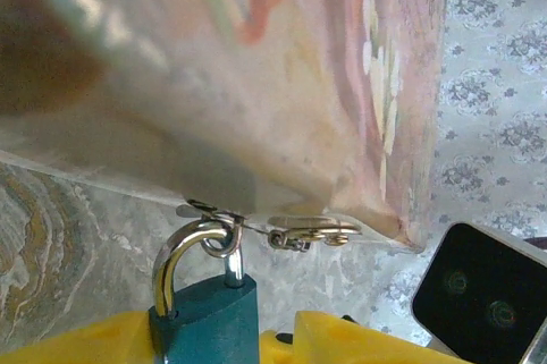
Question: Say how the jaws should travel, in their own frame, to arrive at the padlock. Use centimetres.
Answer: 0.4 cm left, 0.4 cm up and 0.2 cm back.

